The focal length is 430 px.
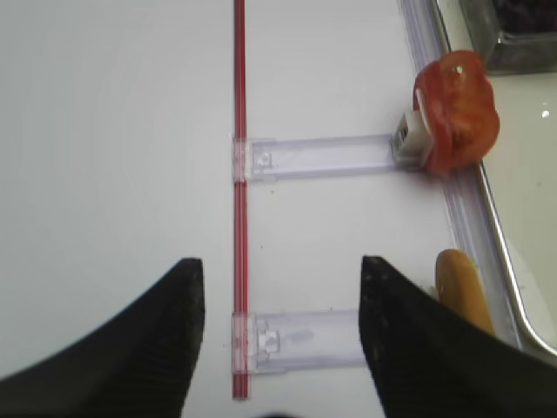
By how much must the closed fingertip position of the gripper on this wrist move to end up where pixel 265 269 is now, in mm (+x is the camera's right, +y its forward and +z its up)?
(-11, 197, -32)

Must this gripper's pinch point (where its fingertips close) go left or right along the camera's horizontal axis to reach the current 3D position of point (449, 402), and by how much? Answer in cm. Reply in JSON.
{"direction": "right", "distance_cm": 2.4}

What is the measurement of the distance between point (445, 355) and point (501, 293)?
266 millimetres

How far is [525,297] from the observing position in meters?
0.30

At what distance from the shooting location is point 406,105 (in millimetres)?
371

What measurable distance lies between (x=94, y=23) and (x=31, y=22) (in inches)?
2.60

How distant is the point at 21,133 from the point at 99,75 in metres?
0.09

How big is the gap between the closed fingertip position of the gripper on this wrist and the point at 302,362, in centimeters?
19.2

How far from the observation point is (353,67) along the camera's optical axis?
0.39m

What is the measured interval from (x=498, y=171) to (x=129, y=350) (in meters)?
0.34

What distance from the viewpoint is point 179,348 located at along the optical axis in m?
0.10

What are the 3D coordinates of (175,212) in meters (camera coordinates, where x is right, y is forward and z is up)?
(-0.083, 0.340, -0.018)

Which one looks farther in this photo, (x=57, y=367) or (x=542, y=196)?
(x=542, y=196)

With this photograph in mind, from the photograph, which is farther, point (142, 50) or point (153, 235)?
point (142, 50)

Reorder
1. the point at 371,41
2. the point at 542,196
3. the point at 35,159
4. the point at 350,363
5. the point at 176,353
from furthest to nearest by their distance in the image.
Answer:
the point at 371,41
the point at 35,159
the point at 542,196
the point at 350,363
the point at 176,353

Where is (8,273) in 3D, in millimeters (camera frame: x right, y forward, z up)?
(-206, 326, -64)

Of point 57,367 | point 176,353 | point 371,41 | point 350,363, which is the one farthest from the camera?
point 371,41

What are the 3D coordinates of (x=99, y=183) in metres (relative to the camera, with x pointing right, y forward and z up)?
(-0.149, 0.354, 0.005)

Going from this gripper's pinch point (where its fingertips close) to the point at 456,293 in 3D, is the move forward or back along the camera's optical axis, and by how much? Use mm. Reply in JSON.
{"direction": "forward", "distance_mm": 101}

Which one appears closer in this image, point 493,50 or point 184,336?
point 184,336

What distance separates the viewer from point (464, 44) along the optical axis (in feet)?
1.29

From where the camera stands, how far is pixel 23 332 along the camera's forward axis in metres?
0.31

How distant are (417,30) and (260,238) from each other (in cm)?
24.8

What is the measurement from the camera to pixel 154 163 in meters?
0.36

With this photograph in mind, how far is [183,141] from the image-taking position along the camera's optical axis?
0.37 meters

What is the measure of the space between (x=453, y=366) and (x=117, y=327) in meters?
0.06

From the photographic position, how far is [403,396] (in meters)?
0.09
